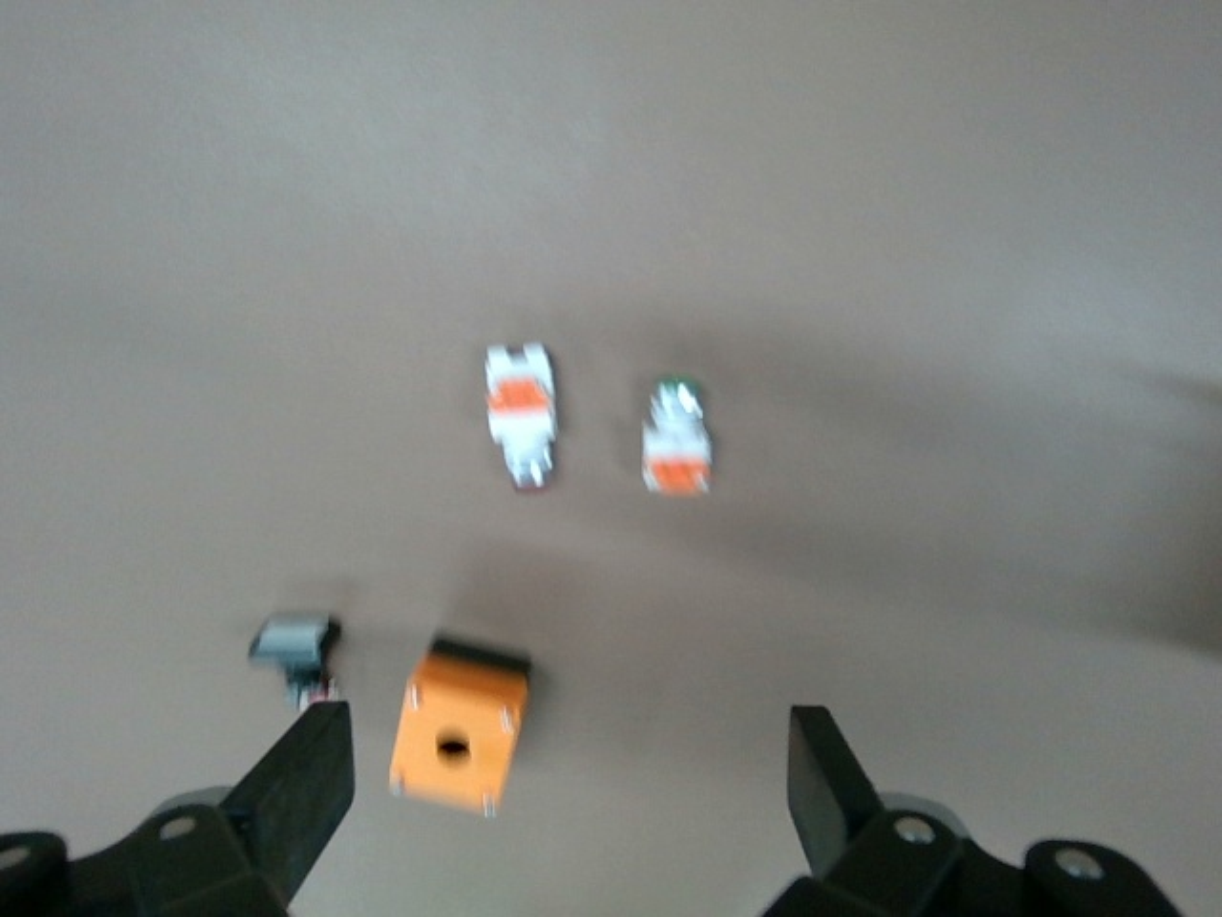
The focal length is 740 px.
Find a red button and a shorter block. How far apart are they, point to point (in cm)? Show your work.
Red button: at (520, 400), depth ≈ 43.4 cm
Shorter block: at (674, 436), depth ≈ 43.8 cm
Difference in the image plane ≈ 9.3 cm
Depth difference = 43.8 - 43.4 = 0.4 cm
Distance = √(difference in the image plane² + depth difference²) = √(9.3² + 0.4²) = 9.3 cm
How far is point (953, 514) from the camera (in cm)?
47.8
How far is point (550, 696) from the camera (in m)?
0.520
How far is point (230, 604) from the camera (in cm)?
50.4
